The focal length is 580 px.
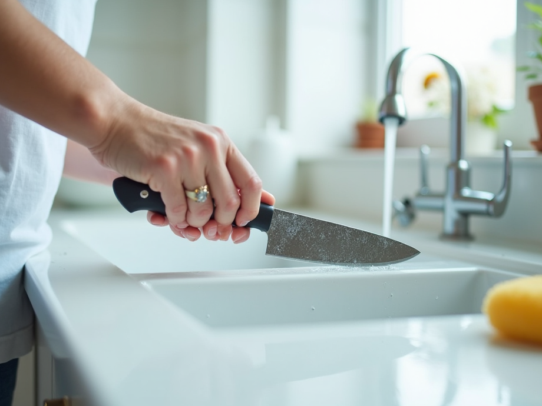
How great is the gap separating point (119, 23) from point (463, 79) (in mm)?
1418

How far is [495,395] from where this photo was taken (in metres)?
0.34

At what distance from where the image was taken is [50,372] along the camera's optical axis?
617 millimetres

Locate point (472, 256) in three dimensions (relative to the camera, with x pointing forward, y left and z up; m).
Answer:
(0.84, -0.29, -0.08)

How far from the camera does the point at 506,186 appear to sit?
94 cm

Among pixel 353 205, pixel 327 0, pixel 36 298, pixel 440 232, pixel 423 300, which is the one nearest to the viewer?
pixel 36 298

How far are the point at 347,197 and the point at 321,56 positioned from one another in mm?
564

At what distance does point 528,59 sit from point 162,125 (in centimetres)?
100

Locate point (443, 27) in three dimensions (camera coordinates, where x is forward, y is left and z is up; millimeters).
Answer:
(1641, -489, 498)

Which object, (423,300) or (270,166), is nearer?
(423,300)

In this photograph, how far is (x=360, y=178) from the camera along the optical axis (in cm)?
150

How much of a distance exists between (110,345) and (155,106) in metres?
1.84

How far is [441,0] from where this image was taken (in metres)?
1.64

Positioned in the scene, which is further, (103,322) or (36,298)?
(36,298)

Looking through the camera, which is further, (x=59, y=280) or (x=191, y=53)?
(x=191, y=53)

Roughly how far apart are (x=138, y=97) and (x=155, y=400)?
1.89 metres

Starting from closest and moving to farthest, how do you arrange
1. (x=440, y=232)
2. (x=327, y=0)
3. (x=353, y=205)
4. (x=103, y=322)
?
(x=103, y=322)
(x=440, y=232)
(x=353, y=205)
(x=327, y=0)

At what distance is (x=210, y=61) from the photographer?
72.4 inches

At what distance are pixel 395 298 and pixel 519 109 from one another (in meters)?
0.77

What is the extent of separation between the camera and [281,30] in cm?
190

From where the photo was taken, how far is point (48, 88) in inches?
18.8

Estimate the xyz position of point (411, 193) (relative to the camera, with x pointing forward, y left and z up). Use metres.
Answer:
(1.31, -0.32, 0.02)

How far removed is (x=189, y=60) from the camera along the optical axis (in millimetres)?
2069
